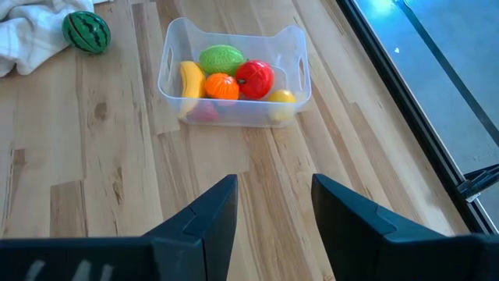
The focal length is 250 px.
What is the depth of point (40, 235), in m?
0.301
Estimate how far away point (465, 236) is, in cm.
3.7
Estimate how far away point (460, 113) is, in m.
1.497
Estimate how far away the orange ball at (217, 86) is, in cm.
37.1
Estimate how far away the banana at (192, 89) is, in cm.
36.4
